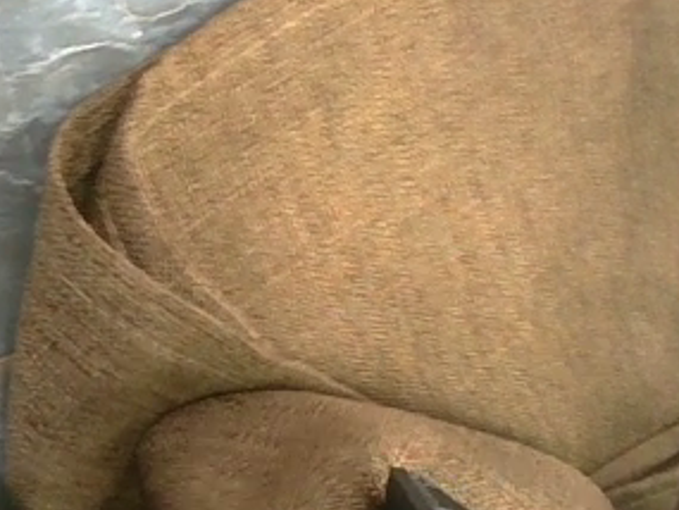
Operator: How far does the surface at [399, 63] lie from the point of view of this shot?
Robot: Somewhere near 18.8 cm.
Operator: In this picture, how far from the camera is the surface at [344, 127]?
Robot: Close to 18.1 cm.
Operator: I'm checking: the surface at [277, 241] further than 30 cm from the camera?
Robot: No.
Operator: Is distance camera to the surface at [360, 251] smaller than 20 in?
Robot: Yes.
